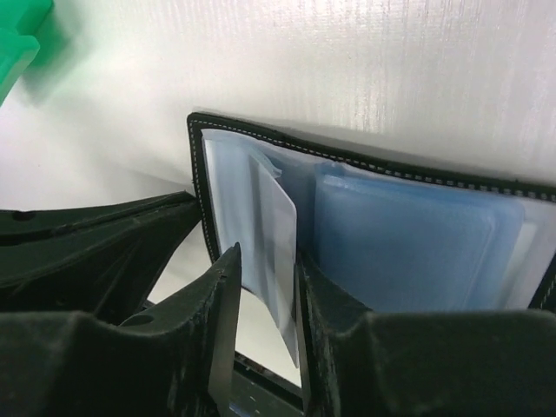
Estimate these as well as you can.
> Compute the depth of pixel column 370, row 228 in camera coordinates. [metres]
0.120 metres
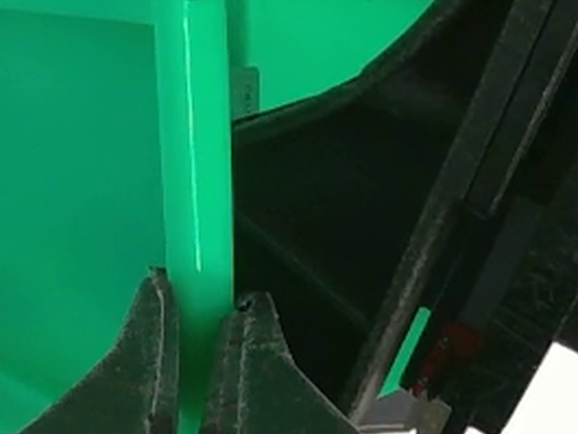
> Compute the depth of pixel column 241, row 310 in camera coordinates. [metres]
0.129 metres
